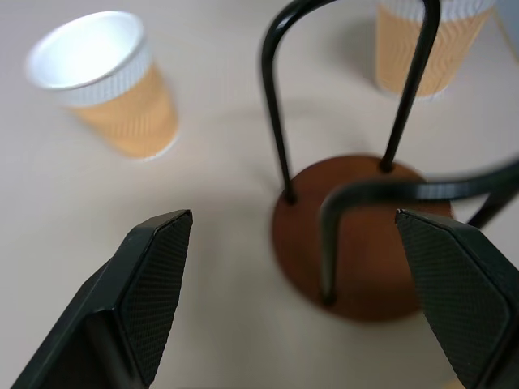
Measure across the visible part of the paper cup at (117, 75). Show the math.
Real size ≈ 6.5 cm
Opposite edges: (83, 119), (145, 41)
Apparent size = sqrt((145 - 83)^2 + (119 - 41)^2) = 100 px
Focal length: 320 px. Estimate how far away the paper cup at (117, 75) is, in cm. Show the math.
Distance = focal length * real size / apparent size = 320 * 6.5 / 100 = 20.8 cm
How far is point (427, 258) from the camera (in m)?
0.09
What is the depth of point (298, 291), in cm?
17.4
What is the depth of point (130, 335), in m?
0.06
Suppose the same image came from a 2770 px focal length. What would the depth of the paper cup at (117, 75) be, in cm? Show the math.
Distance = focal length * real size / apparent size = 2770 * 6.5 / 100 = 180.1 cm
